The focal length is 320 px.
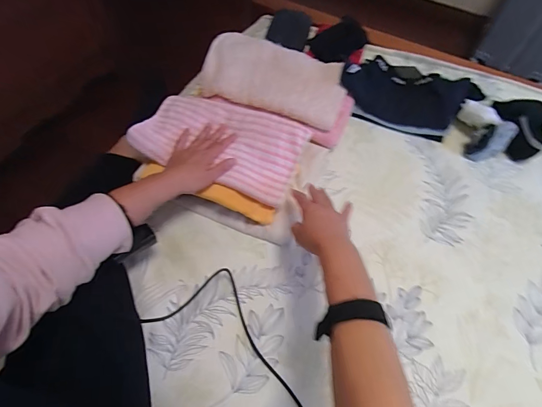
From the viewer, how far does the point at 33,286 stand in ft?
1.177

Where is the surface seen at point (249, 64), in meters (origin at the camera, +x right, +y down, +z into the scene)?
(-0.050, -0.323, 0.747)

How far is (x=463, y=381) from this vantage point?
48.9 centimetres

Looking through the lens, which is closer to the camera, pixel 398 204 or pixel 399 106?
pixel 398 204

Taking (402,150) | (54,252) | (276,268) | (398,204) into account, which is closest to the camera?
(54,252)

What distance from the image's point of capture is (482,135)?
655 mm

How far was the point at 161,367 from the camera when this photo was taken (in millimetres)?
500

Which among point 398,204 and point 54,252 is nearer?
point 54,252

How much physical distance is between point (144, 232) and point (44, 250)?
13.9cm

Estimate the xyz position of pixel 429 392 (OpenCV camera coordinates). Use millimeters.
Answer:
(239, 284, 484)

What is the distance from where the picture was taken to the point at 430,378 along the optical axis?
49.2 centimetres

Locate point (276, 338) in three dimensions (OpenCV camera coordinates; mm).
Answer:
(10, 217, 515)

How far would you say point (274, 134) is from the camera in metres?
0.602

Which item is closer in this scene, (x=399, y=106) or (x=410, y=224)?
(x=410, y=224)

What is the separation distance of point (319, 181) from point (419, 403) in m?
0.407

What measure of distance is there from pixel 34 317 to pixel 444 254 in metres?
0.626

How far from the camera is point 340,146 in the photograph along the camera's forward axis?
27.11 inches

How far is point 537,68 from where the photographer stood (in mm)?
1681

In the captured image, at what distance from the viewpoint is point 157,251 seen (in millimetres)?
584

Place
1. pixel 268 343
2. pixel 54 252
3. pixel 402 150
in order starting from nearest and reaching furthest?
pixel 54 252 → pixel 268 343 → pixel 402 150

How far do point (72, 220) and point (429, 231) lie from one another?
588 mm

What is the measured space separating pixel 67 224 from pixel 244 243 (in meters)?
0.282

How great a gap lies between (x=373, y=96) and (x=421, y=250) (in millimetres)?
359
